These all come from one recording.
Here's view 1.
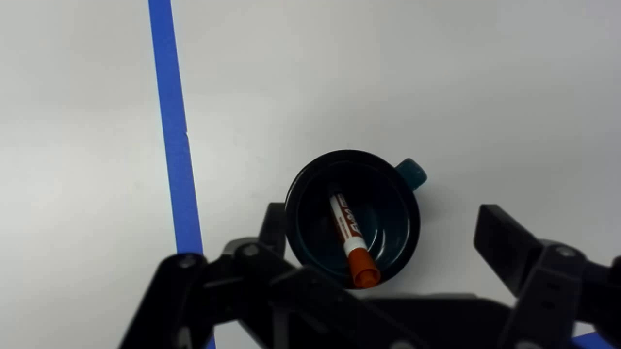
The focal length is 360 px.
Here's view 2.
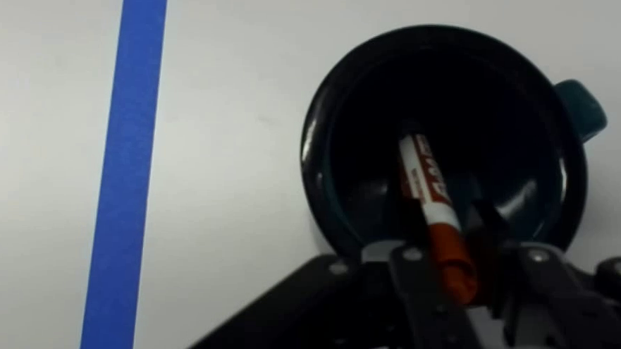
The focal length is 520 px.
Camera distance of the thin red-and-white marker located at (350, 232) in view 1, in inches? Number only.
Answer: 10.9
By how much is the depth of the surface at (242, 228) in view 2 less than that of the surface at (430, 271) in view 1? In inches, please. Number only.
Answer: 3.4
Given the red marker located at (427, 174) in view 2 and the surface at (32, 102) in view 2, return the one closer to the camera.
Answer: red marker located at (427, 174) in view 2
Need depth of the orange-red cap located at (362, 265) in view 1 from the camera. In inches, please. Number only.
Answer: 9.6
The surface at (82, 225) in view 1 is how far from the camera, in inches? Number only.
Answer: 13.2
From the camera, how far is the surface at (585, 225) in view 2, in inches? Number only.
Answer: 10.5
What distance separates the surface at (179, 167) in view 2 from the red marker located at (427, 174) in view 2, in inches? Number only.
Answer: 5.4
